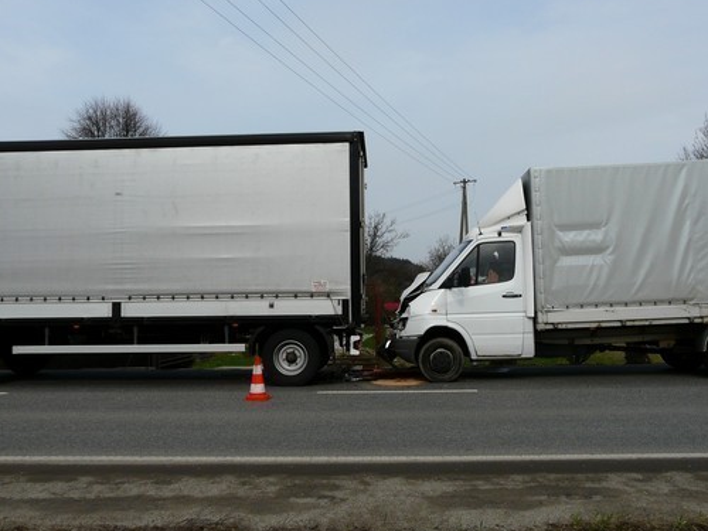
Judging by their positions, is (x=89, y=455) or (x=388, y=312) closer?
(x=89, y=455)

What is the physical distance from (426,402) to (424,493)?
433 centimetres

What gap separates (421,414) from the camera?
338 inches

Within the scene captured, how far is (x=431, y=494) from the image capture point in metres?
5.06

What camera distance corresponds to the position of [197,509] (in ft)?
15.9

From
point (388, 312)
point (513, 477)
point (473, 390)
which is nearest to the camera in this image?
point (513, 477)

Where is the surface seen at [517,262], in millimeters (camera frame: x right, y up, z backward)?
(2681, 46, -11166)

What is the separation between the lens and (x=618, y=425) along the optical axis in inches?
301

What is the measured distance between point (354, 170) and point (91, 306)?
4.89 meters

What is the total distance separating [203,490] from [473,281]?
6892 mm

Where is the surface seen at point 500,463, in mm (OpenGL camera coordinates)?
(1285, -1737, -6002)

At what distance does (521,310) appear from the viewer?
1108cm

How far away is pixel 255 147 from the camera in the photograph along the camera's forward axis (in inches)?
444

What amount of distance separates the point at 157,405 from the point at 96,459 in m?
3.20

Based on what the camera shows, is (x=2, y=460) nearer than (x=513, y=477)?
No

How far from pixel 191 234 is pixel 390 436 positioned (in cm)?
554

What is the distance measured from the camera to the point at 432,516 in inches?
181

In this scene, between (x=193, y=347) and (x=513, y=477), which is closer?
(x=513, y=477)

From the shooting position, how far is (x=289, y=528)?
14.3 feet

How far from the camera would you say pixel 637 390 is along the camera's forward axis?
10101mm

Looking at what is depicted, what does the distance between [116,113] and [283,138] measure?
40424 millimetres

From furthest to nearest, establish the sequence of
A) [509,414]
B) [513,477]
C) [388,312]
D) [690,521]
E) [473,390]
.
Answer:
[388,312] → [473,390] → [509,414] → [513,477] → [690,521]

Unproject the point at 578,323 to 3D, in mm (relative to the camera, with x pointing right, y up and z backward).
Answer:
(3615, -935, -10966)
